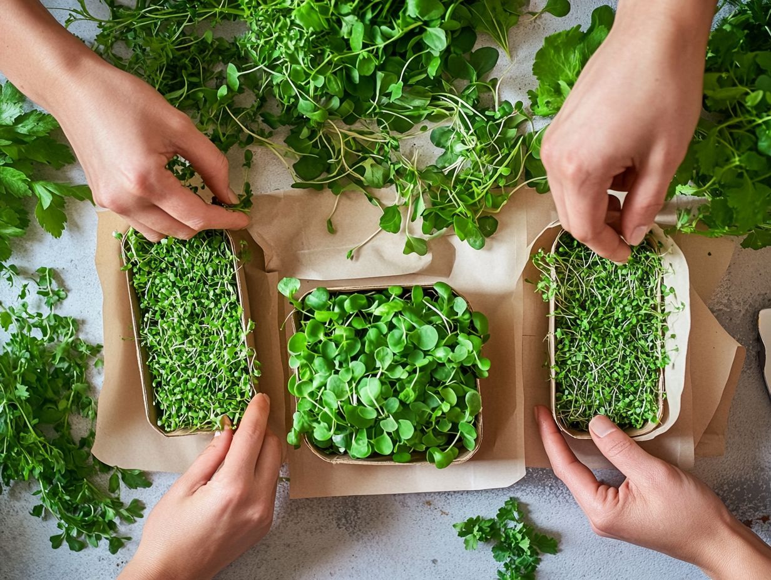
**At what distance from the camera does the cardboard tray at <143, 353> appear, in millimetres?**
541 mm

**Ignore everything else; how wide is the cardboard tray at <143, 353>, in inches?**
3.5 in

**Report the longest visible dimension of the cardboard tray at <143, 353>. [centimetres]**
12.8 cm

